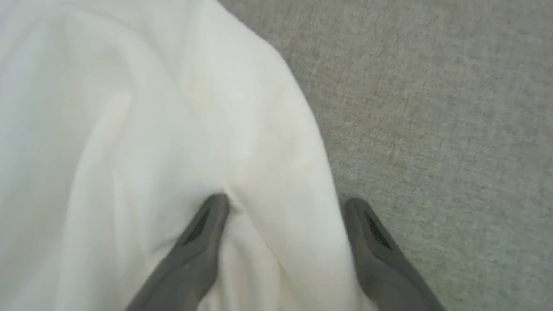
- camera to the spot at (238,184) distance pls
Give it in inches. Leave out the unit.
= 3.9
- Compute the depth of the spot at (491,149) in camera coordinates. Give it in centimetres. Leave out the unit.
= 9.7
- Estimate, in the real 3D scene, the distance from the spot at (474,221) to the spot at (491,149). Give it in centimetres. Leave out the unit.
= 2.4
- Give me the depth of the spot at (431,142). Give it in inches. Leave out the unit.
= 3.9
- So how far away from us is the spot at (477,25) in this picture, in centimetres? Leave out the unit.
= 10.6
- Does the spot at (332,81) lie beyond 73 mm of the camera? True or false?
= True.
